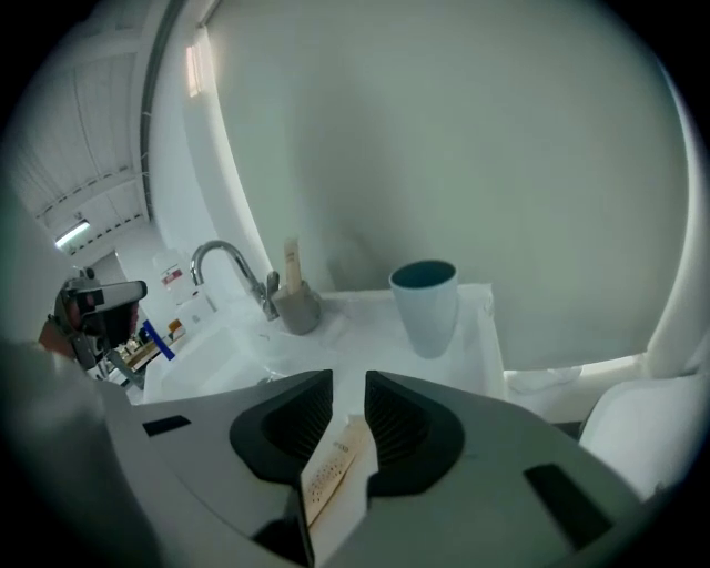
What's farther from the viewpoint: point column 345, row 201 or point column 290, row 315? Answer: point column 345, row 201
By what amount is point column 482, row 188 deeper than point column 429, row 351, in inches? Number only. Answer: 1.3
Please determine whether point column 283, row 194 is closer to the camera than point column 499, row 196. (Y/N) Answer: N
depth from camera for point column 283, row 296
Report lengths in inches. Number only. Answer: 12.8
